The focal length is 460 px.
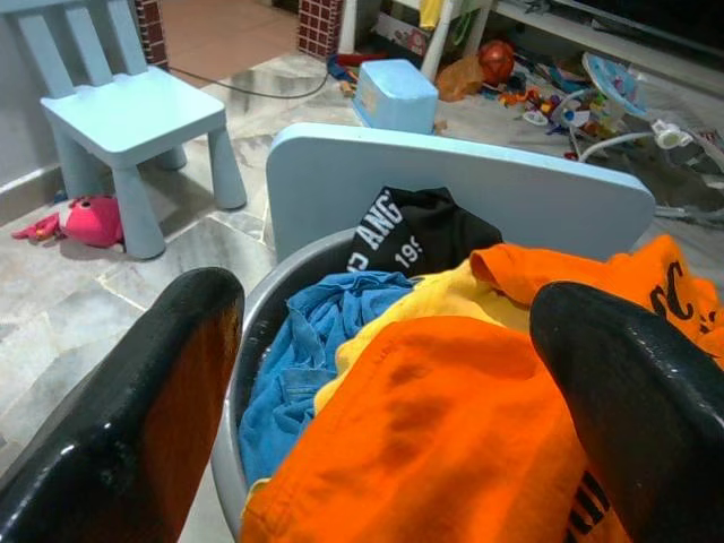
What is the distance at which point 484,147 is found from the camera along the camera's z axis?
41.9cm

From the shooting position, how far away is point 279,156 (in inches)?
16.25

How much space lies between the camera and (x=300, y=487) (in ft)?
0.639

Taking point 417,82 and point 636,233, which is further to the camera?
point 417,82

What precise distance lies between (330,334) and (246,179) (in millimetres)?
1155

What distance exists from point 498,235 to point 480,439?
0.265 meters

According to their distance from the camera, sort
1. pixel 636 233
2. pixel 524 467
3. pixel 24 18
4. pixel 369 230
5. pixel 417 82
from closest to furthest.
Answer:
pixel 524 467
pixel 369 230
pixel 636 233
pixel 24 18
pixel 417 82

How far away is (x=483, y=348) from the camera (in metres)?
0.221

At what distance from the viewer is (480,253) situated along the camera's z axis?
0.316 meters

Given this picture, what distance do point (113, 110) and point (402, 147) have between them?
34.56 inches

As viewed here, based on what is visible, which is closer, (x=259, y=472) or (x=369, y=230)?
(x=259, y=472)

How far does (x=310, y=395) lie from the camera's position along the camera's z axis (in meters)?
0.286

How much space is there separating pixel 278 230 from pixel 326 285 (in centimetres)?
12.8

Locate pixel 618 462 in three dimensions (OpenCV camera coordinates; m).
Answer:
(0.041, 0.031, 0.075)

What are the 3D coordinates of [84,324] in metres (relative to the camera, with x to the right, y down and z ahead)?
(-0.591, 0.113, 0.968)

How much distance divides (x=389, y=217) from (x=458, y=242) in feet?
0.232

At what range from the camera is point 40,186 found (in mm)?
1125

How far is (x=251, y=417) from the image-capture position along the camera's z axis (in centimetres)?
28.6

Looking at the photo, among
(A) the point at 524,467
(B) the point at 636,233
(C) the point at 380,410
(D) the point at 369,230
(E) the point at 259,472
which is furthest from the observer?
(B) the point at 636,233

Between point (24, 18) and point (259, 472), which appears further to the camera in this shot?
point (24, 18)

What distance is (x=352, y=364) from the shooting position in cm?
24.6

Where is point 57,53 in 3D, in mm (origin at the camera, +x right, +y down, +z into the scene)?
(-655, -460, 981)

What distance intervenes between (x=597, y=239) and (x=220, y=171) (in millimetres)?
958
